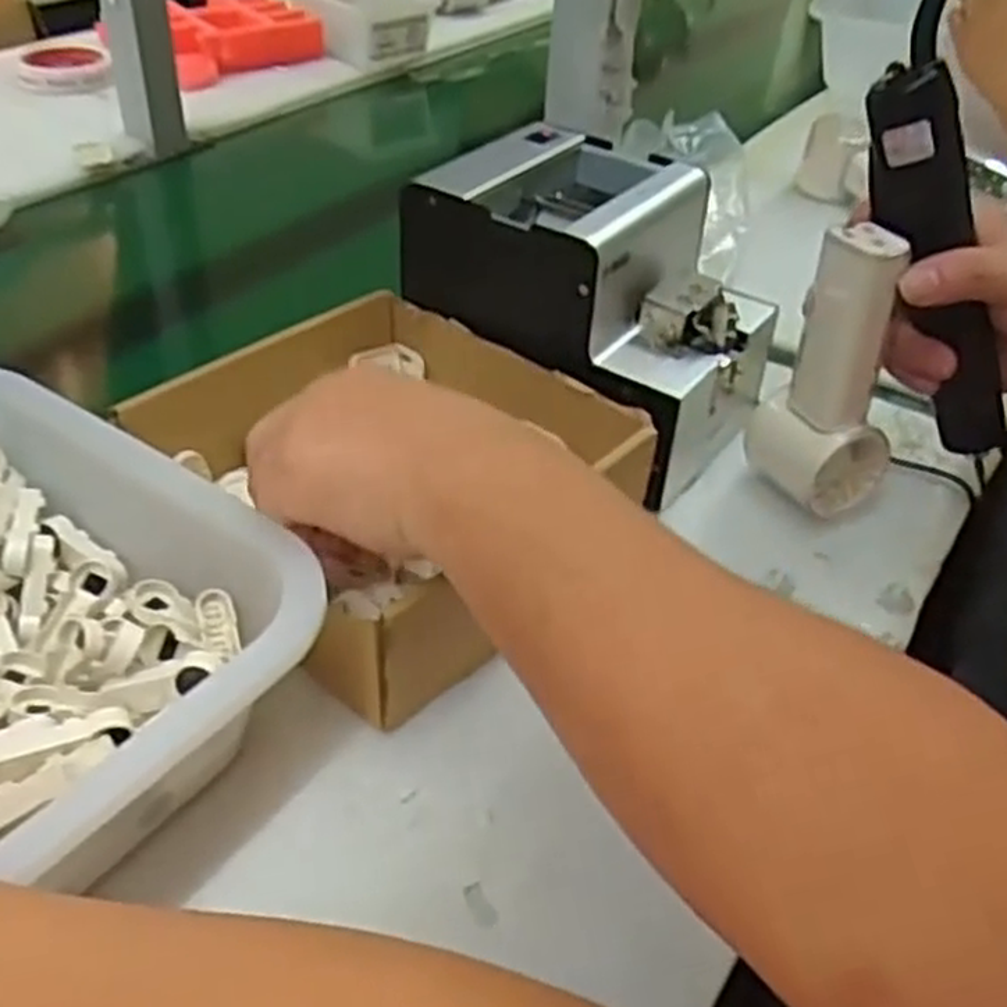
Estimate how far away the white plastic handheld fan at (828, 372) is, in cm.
51.6
